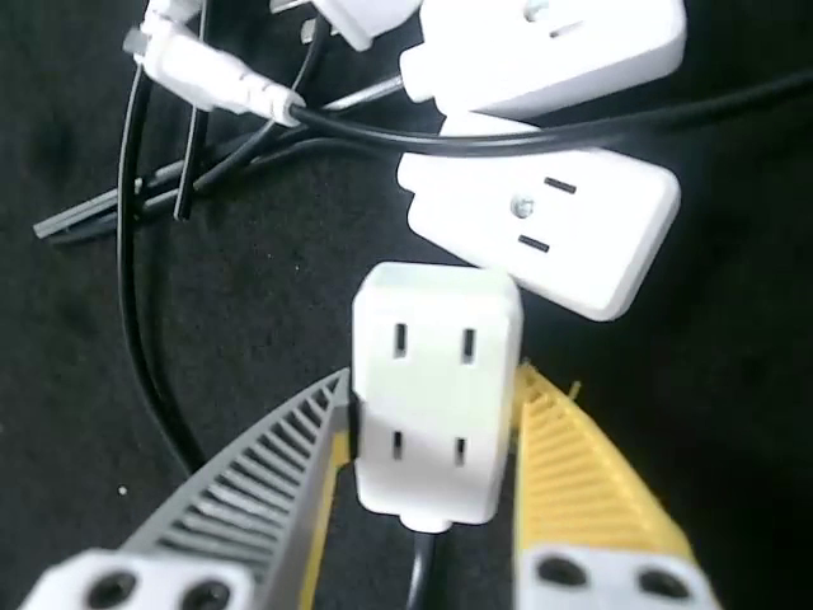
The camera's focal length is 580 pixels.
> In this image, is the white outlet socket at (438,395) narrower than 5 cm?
Yep.
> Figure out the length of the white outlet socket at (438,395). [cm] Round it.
6 cm, roughly.
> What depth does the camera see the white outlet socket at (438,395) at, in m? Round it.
I'd estimate 0.11 m.
